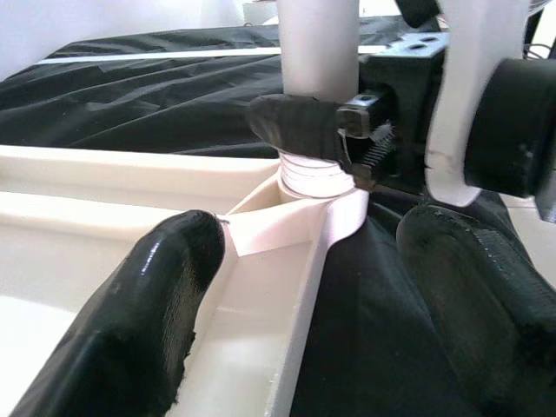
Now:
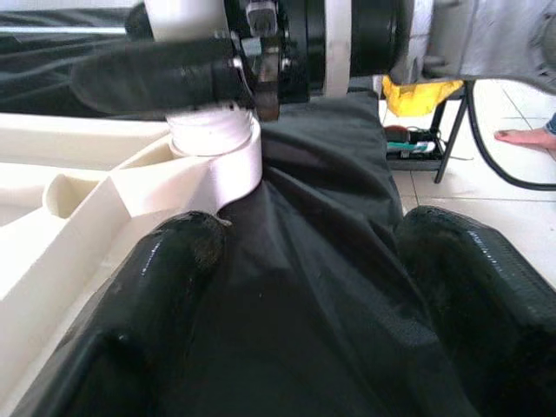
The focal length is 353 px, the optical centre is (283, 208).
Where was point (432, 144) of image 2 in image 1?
hidden
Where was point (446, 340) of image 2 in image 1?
on the gripper
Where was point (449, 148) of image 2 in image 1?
hidden
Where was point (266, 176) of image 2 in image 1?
[369, 212]
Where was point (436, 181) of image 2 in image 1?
hidden
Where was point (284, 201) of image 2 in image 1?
[392, 239]
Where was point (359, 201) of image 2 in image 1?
hidden
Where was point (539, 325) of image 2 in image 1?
on the gripper
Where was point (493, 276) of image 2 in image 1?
on the gripper
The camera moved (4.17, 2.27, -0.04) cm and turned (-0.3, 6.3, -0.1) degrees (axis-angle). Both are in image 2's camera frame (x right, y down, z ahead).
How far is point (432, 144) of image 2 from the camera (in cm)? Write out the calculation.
Same point in image 1: hidden, so can't triangulate
Depth ≈ 97.0 cm
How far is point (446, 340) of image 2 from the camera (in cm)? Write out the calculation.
Same point in image 1: it moves with the camera, so can't triangulate
Depth ≈ 7.4 cm
